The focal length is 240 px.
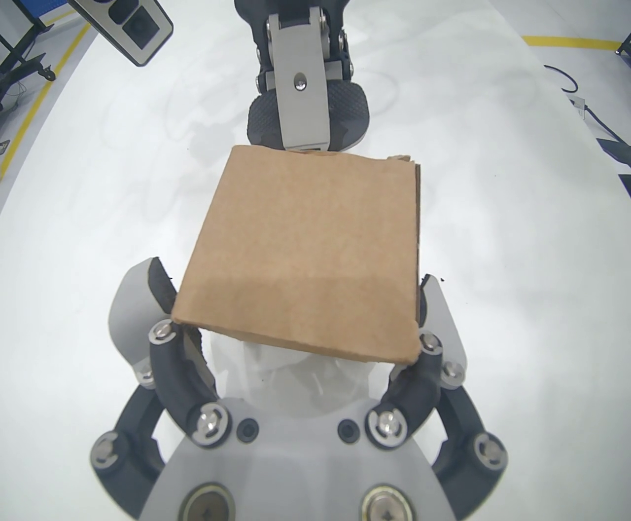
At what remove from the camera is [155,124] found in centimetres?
23.6

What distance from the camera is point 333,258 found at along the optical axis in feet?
0.262

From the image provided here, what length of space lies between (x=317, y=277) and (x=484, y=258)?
0.486ft

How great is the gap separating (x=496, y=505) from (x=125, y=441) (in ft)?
0.589

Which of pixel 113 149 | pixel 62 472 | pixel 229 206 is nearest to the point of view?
pixel 229 206

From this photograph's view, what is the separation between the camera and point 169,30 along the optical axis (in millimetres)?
129

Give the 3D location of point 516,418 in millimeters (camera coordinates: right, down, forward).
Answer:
(123, 88, 124)

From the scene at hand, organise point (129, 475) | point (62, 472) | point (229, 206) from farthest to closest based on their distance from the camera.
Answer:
point (62, 472) → point (229, 206) → point (129, 475)

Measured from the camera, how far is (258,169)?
0.099 meters

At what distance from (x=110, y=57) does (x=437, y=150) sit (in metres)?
0.440

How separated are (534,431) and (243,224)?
19.3cm

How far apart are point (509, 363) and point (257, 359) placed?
15.5cm

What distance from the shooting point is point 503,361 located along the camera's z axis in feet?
0.446

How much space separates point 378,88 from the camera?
0.752ft

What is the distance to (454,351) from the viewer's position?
0.083 meters

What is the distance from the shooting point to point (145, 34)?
122mm

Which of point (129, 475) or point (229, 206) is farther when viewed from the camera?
point (229, 206)

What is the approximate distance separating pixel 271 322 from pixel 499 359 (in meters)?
0.150

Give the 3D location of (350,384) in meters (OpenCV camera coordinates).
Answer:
(0.029, 0.071, 0.139)

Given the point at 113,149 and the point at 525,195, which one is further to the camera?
the point at 113,149

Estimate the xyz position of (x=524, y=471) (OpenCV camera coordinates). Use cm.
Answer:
(12.3, 11.4, 11.4)

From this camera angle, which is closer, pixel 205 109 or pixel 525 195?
pixel 525 195

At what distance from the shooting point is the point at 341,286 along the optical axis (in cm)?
7.6
